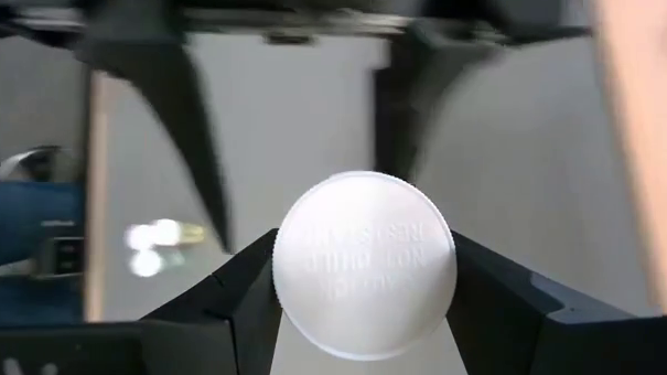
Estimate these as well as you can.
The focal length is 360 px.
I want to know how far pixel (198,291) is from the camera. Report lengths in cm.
6.7
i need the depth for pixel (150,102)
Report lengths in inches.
4.2
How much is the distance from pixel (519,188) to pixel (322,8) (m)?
0.324
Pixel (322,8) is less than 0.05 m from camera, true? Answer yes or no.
no
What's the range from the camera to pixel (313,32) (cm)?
12.7
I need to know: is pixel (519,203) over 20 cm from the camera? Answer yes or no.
yes
